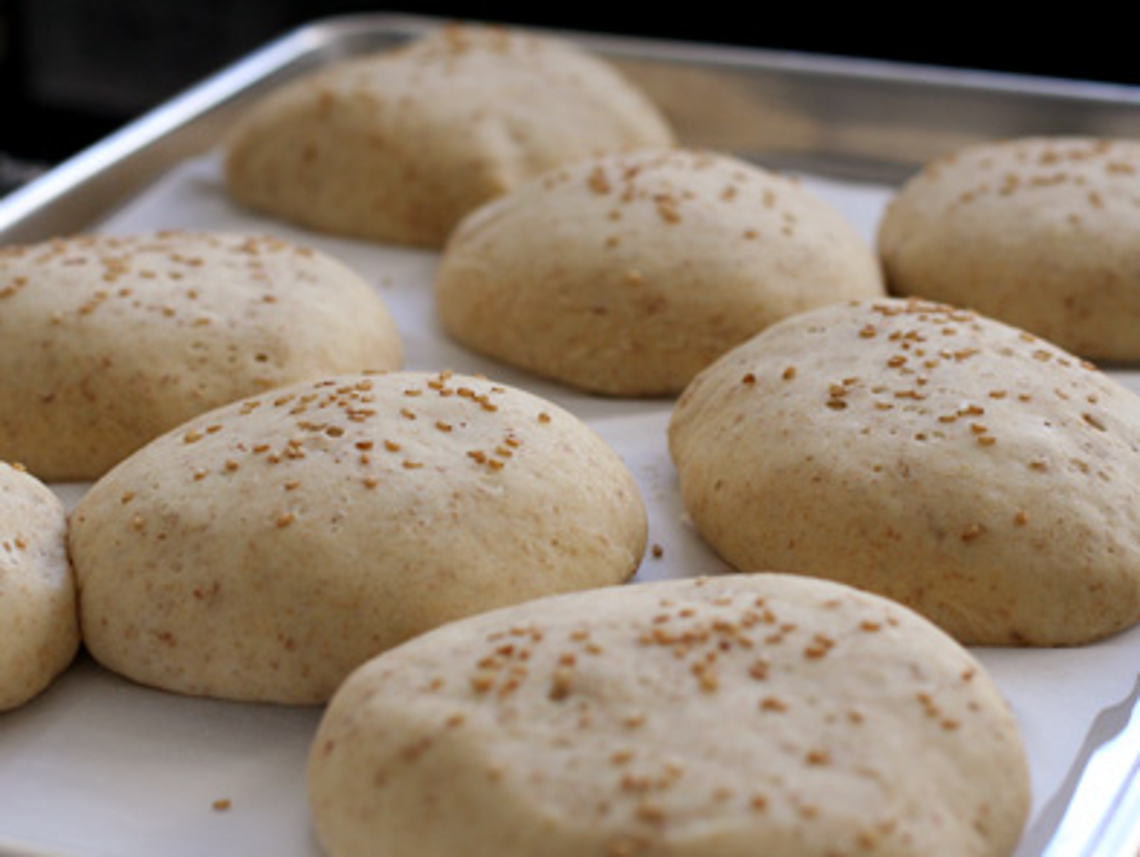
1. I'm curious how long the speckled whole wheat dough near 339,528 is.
10.8 centimetres
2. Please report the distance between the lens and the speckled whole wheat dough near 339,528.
50.8 centimetres
